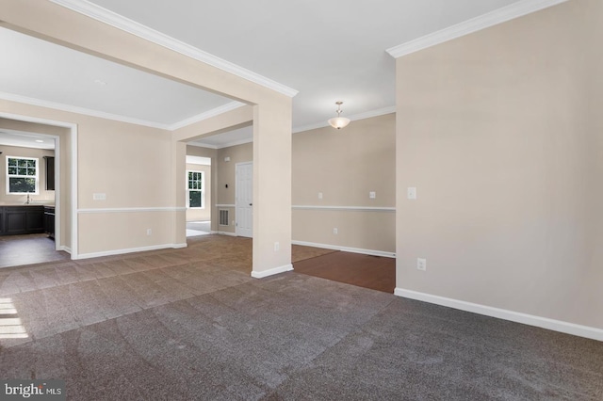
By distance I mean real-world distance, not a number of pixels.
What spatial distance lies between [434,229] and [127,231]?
5739 mm

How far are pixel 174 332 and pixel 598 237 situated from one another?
11.5 ft

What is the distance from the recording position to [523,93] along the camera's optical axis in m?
2.44

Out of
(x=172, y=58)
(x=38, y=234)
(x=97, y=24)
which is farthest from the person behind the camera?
(x=38, y=234)

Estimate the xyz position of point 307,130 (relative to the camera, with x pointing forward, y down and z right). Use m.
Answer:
(6.52, -1.68, 0.15)

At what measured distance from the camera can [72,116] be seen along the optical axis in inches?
195

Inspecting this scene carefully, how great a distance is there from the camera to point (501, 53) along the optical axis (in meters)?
2.54

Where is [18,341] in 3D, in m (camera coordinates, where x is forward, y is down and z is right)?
(2.13, 1.10, -2.20)

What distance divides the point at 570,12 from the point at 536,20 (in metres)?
0.21

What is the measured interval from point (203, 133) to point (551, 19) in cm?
512

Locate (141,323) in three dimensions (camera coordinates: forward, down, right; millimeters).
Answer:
(2457, 1106, -1436)

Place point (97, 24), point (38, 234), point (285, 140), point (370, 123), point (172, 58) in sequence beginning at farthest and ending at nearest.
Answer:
point (38, 234) > point (370, 123) > point (285, 140) > point (172, 58) > point (97, 24)

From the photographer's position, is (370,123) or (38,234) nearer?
(370,123)

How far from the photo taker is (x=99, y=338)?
2186 mm

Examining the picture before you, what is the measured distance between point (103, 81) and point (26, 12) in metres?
1.83

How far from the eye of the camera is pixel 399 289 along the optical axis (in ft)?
10.2

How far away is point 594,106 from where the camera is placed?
2158mm

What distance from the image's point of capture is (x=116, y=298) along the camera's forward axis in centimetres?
306

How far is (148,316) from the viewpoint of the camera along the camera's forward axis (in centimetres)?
260

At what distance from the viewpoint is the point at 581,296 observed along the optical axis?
7.23 feet

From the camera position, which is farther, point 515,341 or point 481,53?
point 481,53

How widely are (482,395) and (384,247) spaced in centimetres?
380

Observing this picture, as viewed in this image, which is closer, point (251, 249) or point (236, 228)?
point (251, 249)
